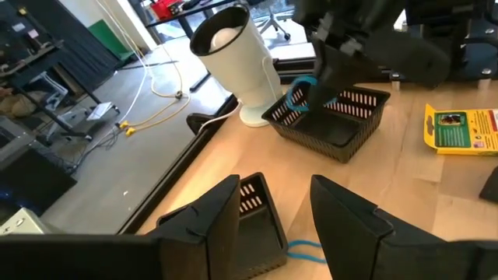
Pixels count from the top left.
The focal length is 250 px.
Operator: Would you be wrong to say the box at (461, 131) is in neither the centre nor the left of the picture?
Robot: No.
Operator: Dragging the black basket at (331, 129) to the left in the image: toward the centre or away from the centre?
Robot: Toward the centre.
